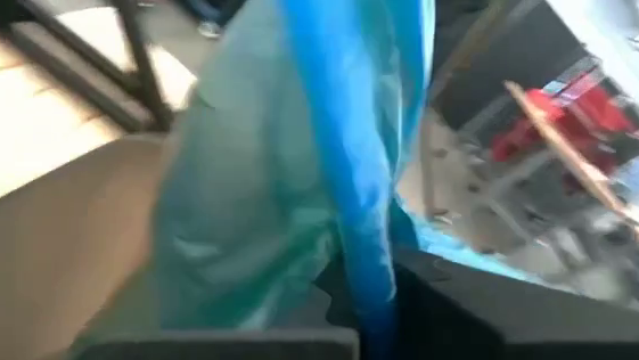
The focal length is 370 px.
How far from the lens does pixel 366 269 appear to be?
7.6 centimetres

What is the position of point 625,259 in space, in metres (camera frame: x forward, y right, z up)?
(2.937, 2.515, -0.649)

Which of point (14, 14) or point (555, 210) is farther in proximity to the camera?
point (555, 210)

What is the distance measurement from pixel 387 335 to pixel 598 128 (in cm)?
452.3

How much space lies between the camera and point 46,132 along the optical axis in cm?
37.4

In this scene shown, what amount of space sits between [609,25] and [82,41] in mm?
4695

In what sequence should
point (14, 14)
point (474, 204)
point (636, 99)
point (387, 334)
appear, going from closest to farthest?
point (387, 334), point (14, 14), point (474, 204), point (636, 99)

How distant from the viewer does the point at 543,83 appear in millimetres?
3664

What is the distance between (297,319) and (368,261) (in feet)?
0.07

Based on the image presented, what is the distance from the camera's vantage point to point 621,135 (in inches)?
140.44

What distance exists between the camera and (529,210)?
3.26 meters

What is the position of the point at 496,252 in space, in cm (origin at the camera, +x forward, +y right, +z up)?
(316.4, 154.1, -63.2)

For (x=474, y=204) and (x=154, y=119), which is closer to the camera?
(x=154, y=119)

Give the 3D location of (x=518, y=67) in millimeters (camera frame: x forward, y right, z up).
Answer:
(3675, 2008, 1130)

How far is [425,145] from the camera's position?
3.68m

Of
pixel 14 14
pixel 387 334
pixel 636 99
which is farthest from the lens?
pixel 636 99

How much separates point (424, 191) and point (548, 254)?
4.363ft

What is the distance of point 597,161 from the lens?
3.53 meters

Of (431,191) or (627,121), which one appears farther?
(627,121)

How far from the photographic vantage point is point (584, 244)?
2.95 meters

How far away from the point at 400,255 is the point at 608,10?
4.84 meters

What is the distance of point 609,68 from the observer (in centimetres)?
356.9

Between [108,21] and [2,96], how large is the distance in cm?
22.4
